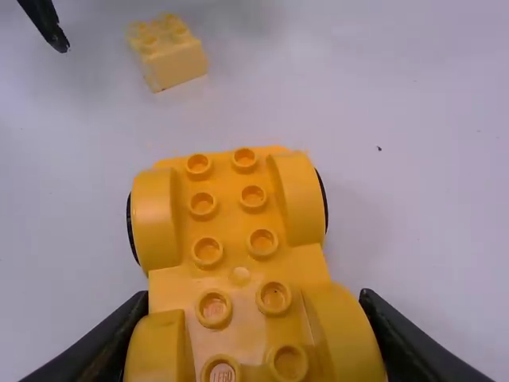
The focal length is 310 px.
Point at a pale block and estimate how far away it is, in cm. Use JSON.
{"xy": [169, 54], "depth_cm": 15.8}
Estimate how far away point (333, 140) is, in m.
0.145
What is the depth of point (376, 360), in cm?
6.8
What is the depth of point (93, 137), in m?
0.154
